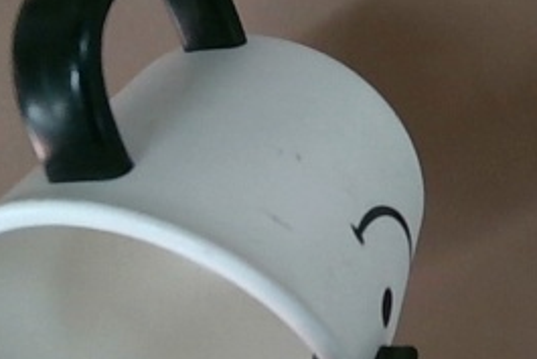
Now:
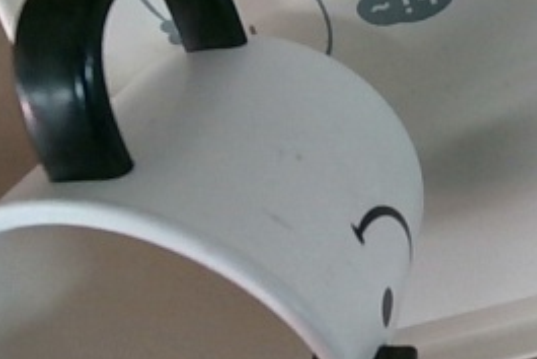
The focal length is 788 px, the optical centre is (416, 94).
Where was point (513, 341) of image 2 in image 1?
out of view
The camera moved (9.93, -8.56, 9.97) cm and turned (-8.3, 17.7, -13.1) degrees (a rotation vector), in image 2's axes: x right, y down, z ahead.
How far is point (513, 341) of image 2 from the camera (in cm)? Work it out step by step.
In image 1: out of view, so can't triangulate
Depth ~ 28.3 cm
